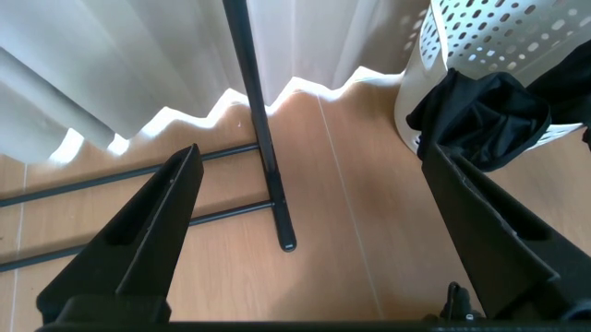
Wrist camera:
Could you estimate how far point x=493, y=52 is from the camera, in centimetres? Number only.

82.3

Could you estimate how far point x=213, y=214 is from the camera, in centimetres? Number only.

78.2

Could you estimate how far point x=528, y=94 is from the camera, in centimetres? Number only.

52.4

